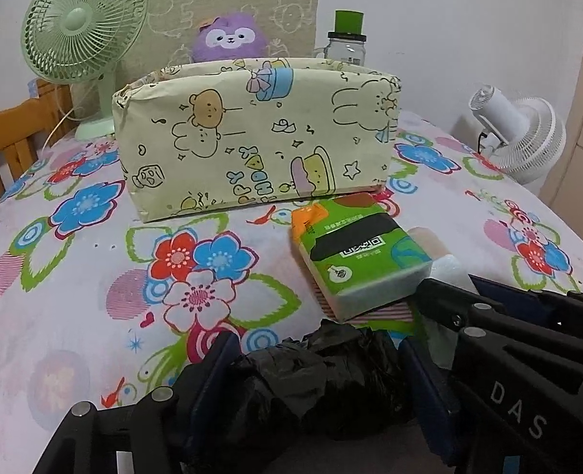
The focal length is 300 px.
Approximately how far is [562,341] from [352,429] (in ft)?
0.247

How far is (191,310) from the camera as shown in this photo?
146 mm

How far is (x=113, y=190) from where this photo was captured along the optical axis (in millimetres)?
252

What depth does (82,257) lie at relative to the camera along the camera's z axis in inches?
6.96

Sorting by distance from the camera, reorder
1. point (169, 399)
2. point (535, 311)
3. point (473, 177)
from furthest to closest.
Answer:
point (473, 177) > point (535, 311) > point (169, 399)

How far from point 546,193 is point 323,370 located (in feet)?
4.554

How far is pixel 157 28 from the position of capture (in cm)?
46.5

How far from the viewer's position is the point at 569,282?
0.159m

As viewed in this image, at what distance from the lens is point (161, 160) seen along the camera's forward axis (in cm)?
17.5

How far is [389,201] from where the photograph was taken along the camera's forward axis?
0.235 metres

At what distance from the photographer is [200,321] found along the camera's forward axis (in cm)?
14.1

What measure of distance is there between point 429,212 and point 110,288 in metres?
0.240

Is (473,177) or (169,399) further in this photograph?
(473,177)

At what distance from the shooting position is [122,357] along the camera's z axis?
0.398ft

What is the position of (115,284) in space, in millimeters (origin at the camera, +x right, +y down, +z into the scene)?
(-110, 27, 158)

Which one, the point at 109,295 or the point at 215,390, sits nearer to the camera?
the point at 215,390

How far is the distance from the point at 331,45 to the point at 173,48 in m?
0.329

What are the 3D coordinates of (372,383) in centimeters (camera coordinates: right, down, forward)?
(2.6, 4.8, 8.7)

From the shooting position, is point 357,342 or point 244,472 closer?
point 244,472

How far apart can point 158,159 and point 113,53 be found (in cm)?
34.7

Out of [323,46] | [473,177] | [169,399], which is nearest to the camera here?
[169,399]

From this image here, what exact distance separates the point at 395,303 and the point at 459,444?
10.1 cm

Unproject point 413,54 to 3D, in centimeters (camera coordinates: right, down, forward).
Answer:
(29.7, -47.7, 60.8)
